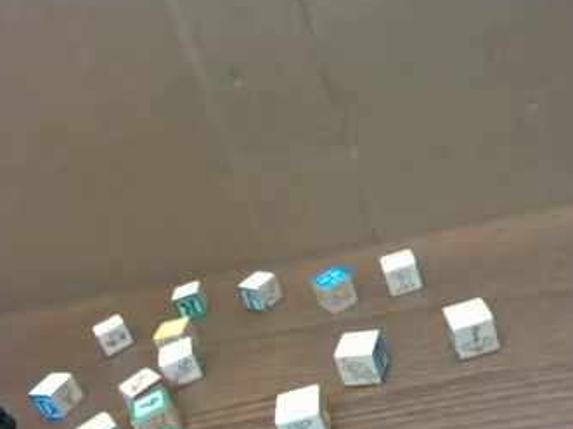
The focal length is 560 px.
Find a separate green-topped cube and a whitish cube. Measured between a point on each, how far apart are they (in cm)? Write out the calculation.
Separate green-topped cube: pixel (153, 409), depth: about 43.2 cm
Whitish cube: pixel (303, 419), depth: about 36.5 cm
Difference in the image plane: about 11.8 cm
Depth difference = 43.2 - 36.5 = 6.7 cm
Distance = sqrt(difference in the image plane^2 + depth difference^2) = sqrt(11.8^2 + 6.7^2) = 13.6 cm
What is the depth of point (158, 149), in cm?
68.7
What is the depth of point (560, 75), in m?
0.525
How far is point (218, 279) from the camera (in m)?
0.704
